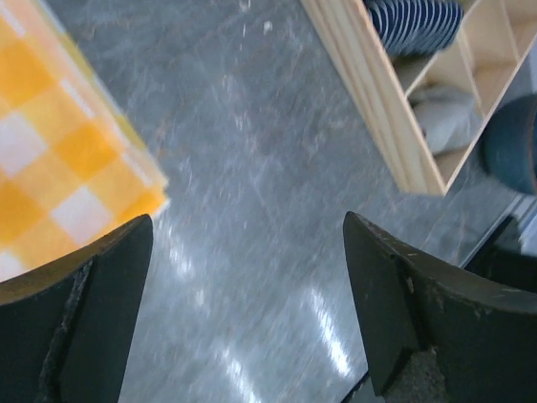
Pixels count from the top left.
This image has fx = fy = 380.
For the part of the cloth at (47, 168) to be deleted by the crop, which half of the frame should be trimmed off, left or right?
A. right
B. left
B
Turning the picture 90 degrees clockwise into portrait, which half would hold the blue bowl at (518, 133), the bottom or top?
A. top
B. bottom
B
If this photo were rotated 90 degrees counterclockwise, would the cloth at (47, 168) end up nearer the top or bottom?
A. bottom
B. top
A
